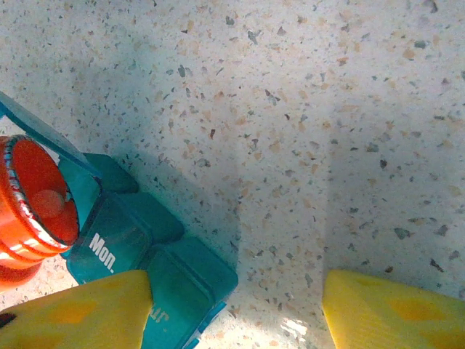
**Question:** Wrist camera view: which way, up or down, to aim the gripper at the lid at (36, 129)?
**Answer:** up

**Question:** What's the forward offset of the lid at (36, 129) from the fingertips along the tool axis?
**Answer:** 2 cm

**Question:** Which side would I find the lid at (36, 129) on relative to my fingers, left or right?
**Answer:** left

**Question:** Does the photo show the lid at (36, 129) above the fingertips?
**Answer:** yes

